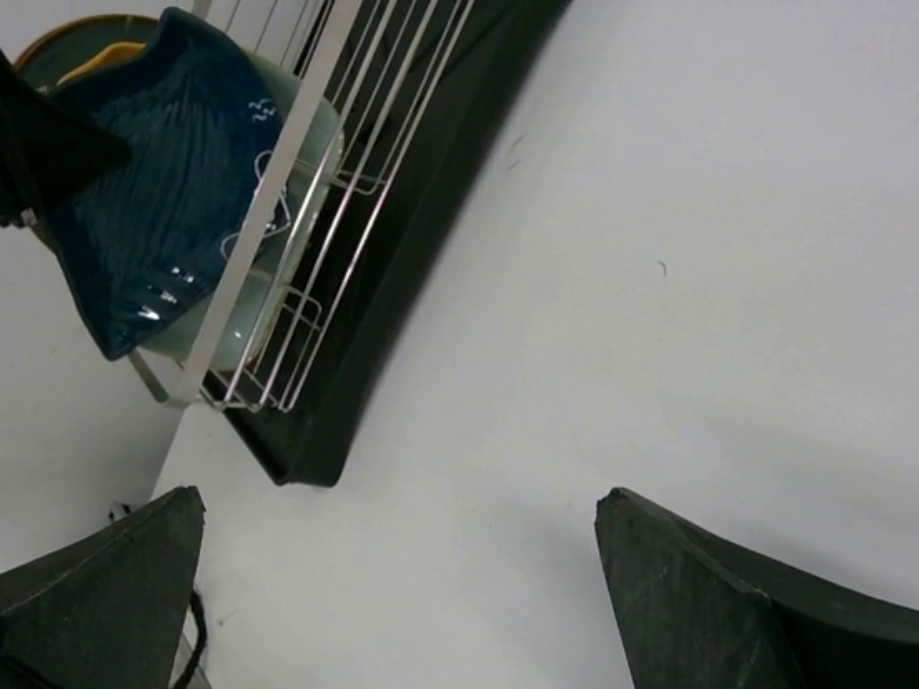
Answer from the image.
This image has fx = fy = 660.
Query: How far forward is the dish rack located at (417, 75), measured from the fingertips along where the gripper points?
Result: roughly 0.373 meters
